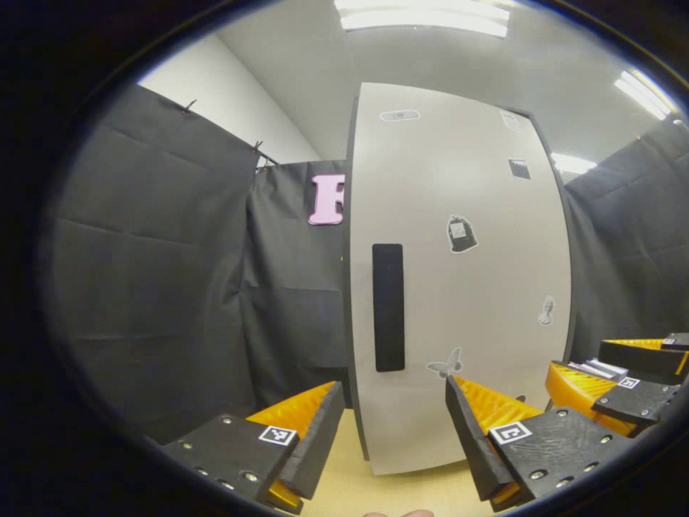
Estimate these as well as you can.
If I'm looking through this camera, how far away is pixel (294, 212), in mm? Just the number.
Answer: 1097
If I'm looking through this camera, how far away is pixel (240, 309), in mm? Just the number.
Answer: 981
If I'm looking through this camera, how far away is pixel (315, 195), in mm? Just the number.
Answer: 1121
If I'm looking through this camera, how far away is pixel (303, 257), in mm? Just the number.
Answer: 1017
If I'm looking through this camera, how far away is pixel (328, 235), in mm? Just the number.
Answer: 1042
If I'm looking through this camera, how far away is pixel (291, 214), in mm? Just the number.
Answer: 1096
